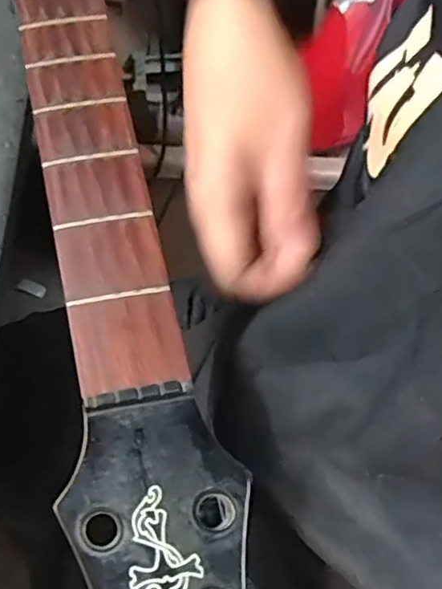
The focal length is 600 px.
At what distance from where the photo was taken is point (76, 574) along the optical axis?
574 millimetres

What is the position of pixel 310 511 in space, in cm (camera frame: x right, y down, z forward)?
(4.1, 10.5, 28.6)

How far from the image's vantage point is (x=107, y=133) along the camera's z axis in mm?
334

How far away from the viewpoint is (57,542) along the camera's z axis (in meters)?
0.575

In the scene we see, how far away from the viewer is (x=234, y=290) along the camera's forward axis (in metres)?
0.344

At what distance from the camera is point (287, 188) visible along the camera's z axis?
0.325 metres

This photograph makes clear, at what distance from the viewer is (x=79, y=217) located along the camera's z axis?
299mm

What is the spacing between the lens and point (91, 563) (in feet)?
0.744

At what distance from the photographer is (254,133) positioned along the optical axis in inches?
12.60

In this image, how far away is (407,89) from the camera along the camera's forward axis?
0.932 ft

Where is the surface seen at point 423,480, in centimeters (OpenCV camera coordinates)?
(7.8, 7.6, 24.6)

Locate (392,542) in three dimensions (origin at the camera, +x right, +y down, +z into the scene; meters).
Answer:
(0.077, 0.115, 0.278)
